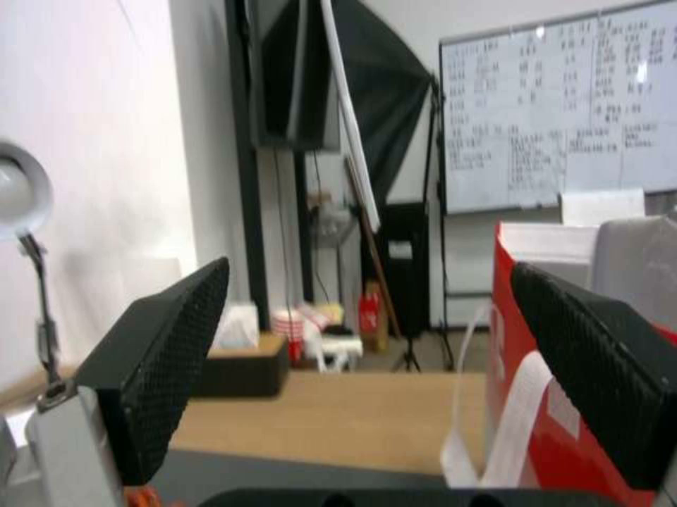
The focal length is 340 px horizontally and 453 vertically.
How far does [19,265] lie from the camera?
880 millimetres

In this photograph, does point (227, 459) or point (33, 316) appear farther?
point (33, 316)

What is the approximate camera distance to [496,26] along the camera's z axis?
2.28 meters

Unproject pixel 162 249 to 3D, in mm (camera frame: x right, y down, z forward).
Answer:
(-418, -6, 810)

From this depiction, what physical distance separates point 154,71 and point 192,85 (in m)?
0.09

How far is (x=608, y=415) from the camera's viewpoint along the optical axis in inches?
3.05

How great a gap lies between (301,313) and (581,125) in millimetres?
2068

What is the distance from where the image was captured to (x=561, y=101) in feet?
7.18

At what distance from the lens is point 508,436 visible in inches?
8.98

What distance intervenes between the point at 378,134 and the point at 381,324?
157.1 cm

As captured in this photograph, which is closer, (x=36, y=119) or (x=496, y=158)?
(x=36, y=119)

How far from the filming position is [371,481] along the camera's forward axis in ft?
1.68

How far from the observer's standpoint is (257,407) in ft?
2.31

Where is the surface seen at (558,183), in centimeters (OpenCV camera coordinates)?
(148.1, -35.1, 227.9)

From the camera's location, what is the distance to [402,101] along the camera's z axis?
1.27 meters

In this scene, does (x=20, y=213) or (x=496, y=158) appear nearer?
(x=20, y=213)

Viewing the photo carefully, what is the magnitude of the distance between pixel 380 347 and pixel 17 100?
222.0 cm

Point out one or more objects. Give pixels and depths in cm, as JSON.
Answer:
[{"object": "red-and-white takeout bag", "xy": [557, 429], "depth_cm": 21.2}]
